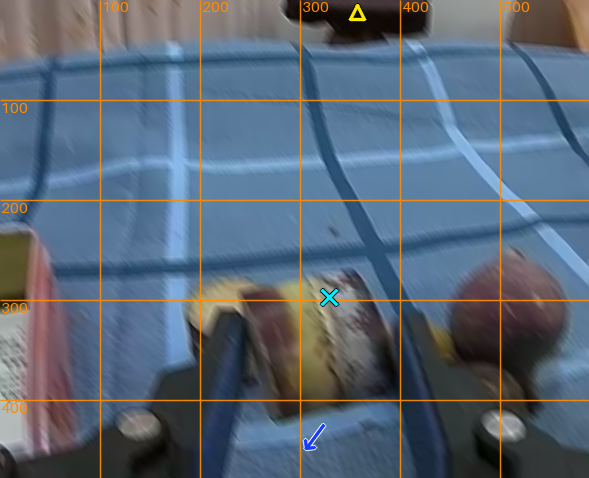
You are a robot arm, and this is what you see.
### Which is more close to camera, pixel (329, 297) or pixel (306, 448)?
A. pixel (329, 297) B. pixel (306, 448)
A

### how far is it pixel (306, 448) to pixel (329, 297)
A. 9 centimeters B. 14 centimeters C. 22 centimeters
A

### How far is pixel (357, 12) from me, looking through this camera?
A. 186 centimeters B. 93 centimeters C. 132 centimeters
A

